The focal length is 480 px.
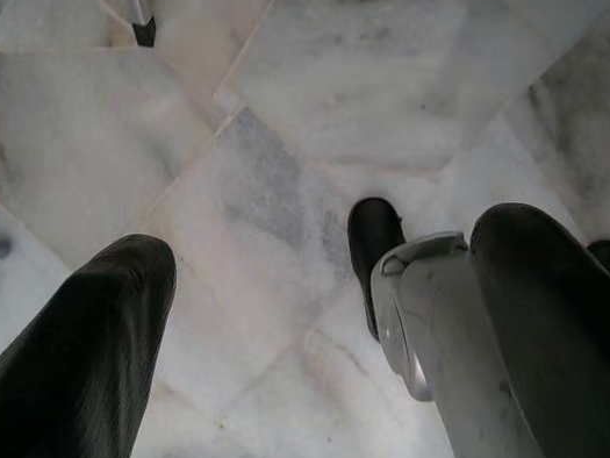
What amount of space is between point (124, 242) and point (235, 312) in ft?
1.868

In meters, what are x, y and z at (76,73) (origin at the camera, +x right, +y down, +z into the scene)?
(-0.315, -0.213, 0.630)

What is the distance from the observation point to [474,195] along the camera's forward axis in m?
0.616

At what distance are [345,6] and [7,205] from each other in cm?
54.3

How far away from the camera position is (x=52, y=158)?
2.111 ft

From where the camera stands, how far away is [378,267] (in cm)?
40.1

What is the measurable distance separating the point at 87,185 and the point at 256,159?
24.1cm

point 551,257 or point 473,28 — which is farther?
point 473,28

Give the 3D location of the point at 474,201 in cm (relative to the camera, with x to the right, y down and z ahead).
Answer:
(22.0, -3.6, 61.7)

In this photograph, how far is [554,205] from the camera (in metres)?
0.611

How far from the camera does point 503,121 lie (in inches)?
23.83

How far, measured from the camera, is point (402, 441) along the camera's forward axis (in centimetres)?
65.0

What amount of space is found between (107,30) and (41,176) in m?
0.222

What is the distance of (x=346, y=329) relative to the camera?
64.0 centimetres

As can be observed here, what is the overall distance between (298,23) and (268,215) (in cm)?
25.4

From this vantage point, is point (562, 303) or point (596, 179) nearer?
point (562, 303)

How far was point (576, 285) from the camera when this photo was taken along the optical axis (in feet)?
0.239

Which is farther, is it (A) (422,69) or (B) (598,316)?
(A) (422,69)

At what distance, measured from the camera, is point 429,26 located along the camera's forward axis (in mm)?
600

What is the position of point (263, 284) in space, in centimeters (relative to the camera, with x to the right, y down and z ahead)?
(-5.7, 7.5, 64.1)

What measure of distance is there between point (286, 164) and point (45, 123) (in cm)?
34.3
